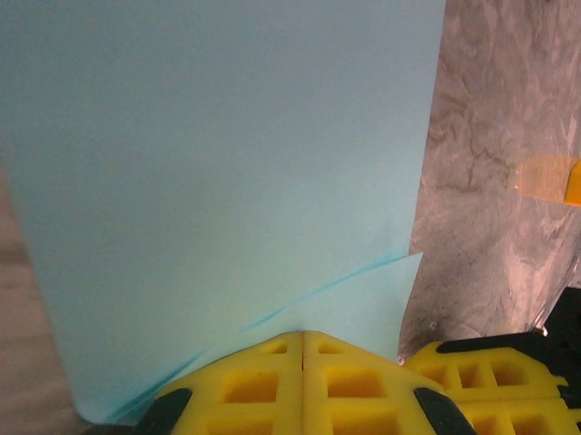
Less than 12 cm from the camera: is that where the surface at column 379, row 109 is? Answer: yes
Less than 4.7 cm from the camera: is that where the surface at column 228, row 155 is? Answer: no
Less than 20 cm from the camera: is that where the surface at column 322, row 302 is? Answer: yes
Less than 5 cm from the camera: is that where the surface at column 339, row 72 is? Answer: no
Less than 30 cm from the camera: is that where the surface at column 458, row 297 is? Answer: yes
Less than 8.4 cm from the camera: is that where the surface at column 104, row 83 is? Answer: yes
